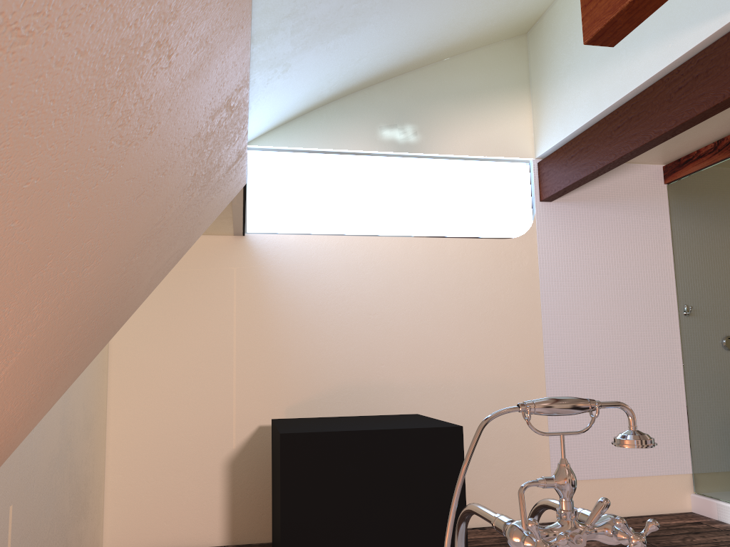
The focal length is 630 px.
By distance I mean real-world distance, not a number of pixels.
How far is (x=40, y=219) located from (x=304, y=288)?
132 inches

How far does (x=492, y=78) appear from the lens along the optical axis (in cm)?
460

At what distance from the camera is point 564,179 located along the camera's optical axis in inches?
164

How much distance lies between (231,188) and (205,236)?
2.58 meters

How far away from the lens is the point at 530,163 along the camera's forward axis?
456cm

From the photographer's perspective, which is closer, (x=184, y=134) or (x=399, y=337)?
(x=184, y=134)

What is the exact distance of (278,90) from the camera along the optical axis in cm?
362

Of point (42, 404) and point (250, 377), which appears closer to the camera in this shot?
point (42, 404)

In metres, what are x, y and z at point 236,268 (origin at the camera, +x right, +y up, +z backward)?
(-0.82, 0.19, -4.02)

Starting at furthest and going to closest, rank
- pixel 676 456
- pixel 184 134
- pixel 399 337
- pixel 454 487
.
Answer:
pixel 676 456 > pixel 399 337 > pixel 454 487 > pixel 184 134

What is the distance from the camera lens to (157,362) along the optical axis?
12.7 feet

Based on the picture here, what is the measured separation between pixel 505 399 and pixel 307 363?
4.47 ft

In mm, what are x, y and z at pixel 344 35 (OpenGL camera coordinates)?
(-110, 1424, -3412)

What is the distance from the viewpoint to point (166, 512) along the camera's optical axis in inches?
150

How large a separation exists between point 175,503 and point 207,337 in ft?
3.33

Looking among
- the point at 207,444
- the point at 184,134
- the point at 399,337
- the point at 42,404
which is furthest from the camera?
the point at 399,337

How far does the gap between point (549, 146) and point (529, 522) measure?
380cm

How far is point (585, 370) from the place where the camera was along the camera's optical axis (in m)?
4.39

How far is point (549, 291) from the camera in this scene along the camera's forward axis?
4.41 meters

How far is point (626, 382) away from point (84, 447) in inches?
138

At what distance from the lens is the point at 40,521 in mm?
2557

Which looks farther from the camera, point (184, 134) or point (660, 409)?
point (660, 409)

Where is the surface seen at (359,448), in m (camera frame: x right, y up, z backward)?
(-0.02, -0.70, -2.93)
